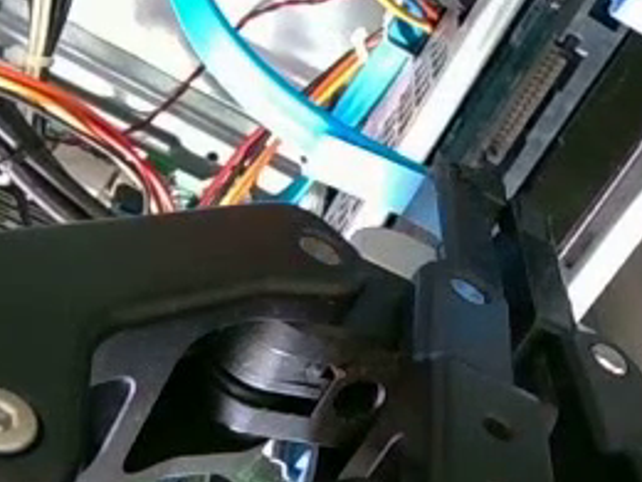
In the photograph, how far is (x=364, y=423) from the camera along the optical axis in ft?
0.35

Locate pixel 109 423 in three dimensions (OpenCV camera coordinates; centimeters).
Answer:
(-2.0, 1.8, 9.6)

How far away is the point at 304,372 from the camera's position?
0.362ft

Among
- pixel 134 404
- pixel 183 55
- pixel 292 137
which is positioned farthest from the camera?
pixel 183 55

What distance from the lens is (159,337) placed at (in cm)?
9.4

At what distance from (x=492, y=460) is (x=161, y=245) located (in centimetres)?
4.0

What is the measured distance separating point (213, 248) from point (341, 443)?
26 millimetres

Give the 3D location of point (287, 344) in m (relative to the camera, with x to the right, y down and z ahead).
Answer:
(-0.004, 0.012, 0.109)

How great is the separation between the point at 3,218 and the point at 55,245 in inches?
9.62

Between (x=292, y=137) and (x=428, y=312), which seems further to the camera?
(x=292, y=137)

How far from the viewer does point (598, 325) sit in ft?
1.00

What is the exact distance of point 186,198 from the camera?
1.068ft

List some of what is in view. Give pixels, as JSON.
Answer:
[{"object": "blue data cable", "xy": [213, 8]}]

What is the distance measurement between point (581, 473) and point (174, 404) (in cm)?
4.5

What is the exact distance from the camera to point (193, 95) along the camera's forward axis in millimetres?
325

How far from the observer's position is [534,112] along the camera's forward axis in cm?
16.1

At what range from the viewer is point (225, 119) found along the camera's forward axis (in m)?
0.33
